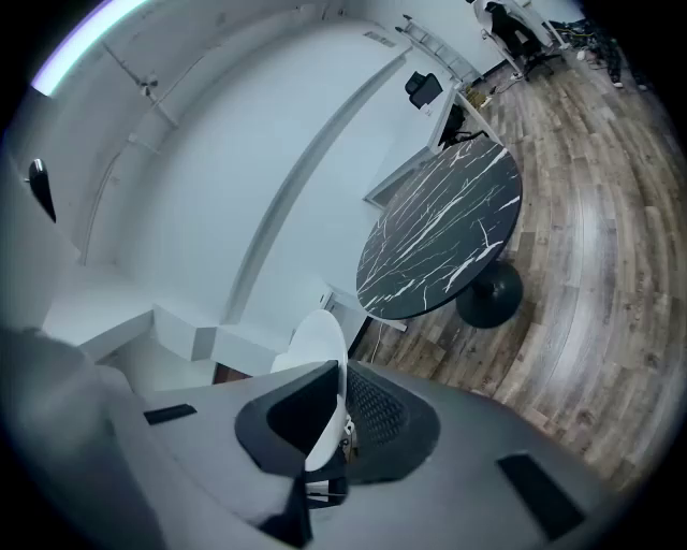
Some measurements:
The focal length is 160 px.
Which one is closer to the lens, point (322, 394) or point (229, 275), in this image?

Closer: point (322, 394)

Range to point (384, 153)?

It's roughly 1.60 m from the lens.

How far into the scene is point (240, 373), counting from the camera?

I'd estimate 1.39 m.

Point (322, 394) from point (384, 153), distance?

~2.20 m

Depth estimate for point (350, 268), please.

It's roughly 1.67 m from the lens.

